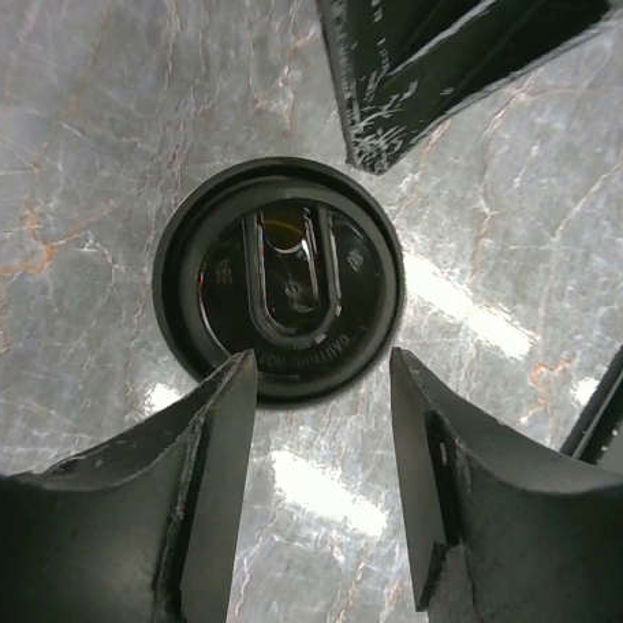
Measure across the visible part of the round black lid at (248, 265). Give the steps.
Physical size ≈ 8.4 cm
Edge pixels: (164, 232), (395, 325)
Size in pixels = √((395 − 164)² + (325 − 232)²) = 249 px
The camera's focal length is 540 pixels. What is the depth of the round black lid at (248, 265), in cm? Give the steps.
Distance = focal length × physical size ÷ size in pixels = 540 × 8.4 ÷ 249 = 18.2 cm
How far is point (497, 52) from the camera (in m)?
0.122
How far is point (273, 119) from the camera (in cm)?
27.7
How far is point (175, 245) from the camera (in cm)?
17.5
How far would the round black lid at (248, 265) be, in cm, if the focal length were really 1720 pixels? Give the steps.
Distance = focal length × physical size ÷ size in pixels = 1720 × 8.4 ÷ 249 = 58.0 cm
